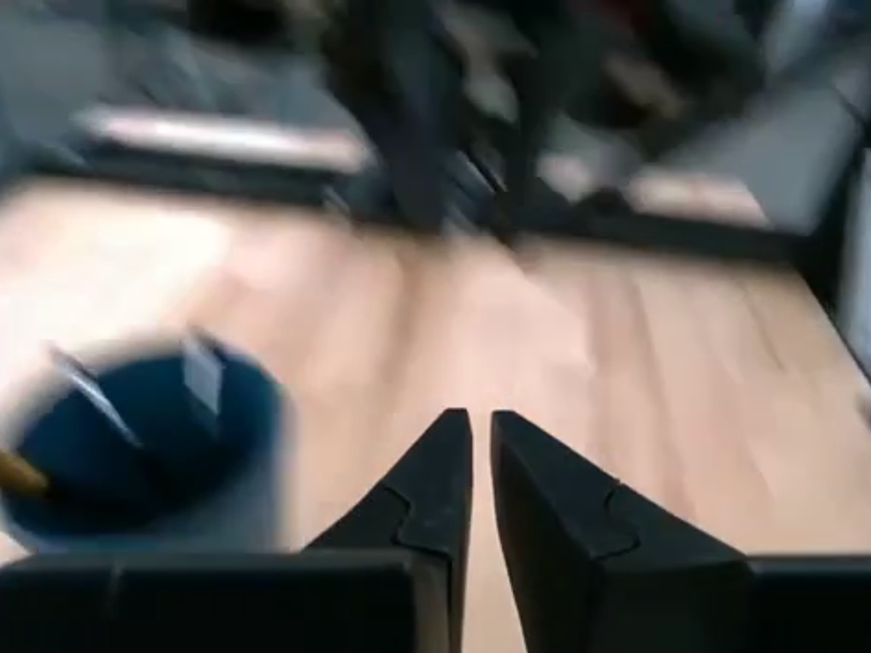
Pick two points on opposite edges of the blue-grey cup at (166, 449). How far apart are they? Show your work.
Physical span ≈ 8.2 cm
Edge pixels: (17, 451), (280, 448)
Apparent span = √((280 − 17)² + (451 − 448)²) = 263 px
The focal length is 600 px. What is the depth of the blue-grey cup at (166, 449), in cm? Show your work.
Distance from the camera = focal length × physical span / apparent span = 600 × 8.2 / 263 = 18.7 cm
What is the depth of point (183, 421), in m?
0.224
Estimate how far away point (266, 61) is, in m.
0.210
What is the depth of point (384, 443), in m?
0.356
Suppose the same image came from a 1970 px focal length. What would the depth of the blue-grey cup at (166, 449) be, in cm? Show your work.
Distance from the camera = focal length × physical span / apparent span = 1970 × 8.2 / 263 = 61.4 cm
